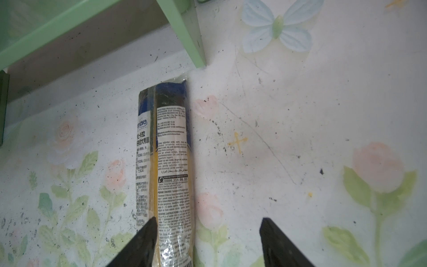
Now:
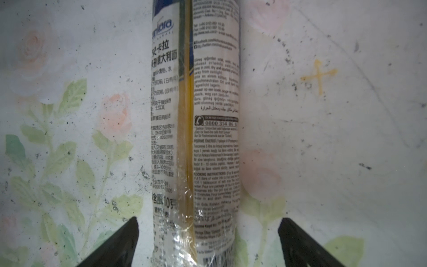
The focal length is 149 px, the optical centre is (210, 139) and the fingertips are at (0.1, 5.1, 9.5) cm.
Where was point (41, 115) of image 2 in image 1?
[66, 177]
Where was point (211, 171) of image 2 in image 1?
[168, 211]
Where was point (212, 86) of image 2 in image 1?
[167, 158]
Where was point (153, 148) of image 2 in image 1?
[137, 198]
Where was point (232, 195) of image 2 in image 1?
[183, 226]
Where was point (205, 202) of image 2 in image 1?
[165, 233]
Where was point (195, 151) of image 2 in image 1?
[158, 199]
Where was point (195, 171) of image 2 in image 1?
[159, 212]
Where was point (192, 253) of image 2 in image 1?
out of view
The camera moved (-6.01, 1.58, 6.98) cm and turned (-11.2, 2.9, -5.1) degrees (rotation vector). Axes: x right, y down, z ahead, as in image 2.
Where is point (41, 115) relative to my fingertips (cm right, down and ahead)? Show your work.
In image 1: (66, 177)
Lens distortion: small, but non-square pixels can throw off triangulation
Estimated depth: about 18.4 cm
Right of the camera: about -20.9 cm
Down from the camera: about -2.8 cm
From the fingertips = (right, down, depth) - fingertips = (-20.9, -2.8, 18.4) - (0.1, 5.1, 9.5) = (-21.0, -7.9, 8.9) cm
Between the fingers? no
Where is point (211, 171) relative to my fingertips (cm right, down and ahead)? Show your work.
In image 1: (168, 211)
Lens distortion: small
Without the rotation = (168, 211) rotated by (11.2, -2.9, 5.1) degrees = (158, 175)
Shift in x = 158 - 211 = -53 px
Pixels from centre = 158 - 210 = -52 px
Depth = (focal length * move right - pixels from centre * move ahead) / shift = (149 * (-6.01) - (-52) * 6.98) / (-53) = (-895.49 - (-362.96)) / (-53) = -532.53 / (-53) = 10.0 cm
Right of the camera: about 0.1 cm
Down from the camera: about 2.0 cm
From the fingertips = (right, down, depth) - fingertips = (0.1, 2.0, 10.0) - (0.1, 5.1, 9.5) = (0.0, -3.1, 0.5) cm
Between the fingers? no
